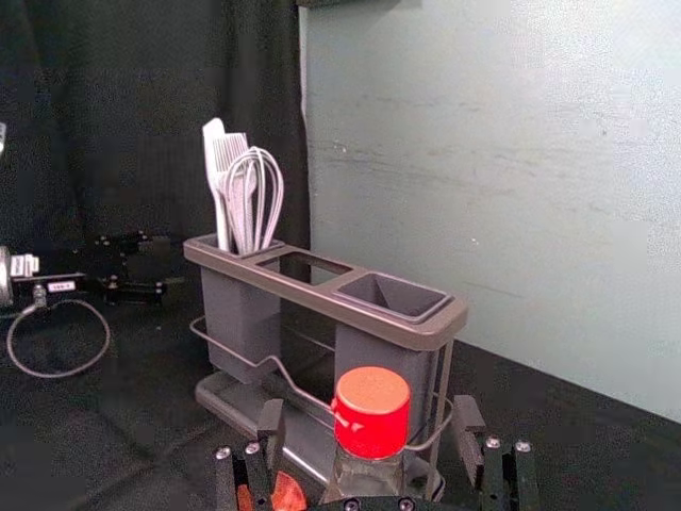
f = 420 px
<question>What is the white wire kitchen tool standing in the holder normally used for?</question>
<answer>Whisking or beating ingredients</answer>
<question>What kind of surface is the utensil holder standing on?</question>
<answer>It stands on a dark, black surface that looks covered in cloth.</answer>
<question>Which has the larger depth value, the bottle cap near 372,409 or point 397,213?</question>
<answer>point 397,213</answer>
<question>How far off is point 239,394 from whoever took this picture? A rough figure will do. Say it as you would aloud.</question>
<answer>four hundred four millimetres</answer>
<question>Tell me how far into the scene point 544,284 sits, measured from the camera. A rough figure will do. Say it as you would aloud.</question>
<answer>seven hundred thirty-four millimetres</answer>
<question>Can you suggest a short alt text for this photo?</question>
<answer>Gripper at a red-capped bottle near a utensil holder</answer>
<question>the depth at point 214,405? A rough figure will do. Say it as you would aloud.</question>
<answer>three hundred eighty-two millimetres</answer>
